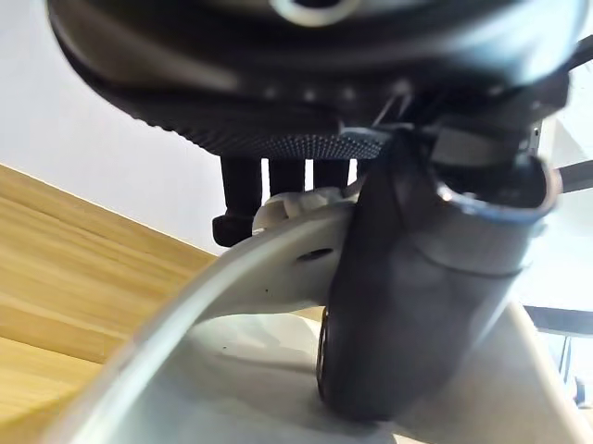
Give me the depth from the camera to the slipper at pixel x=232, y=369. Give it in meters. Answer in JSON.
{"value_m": 0.086}
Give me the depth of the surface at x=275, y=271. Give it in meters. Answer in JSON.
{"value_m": 0.077}
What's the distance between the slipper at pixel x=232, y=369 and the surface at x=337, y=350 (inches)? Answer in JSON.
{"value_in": 1.6}
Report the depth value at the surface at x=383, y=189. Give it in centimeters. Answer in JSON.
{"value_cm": 5.3}
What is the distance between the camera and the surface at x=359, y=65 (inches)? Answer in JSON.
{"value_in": 1.7}
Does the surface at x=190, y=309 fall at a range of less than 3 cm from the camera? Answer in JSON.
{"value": false}
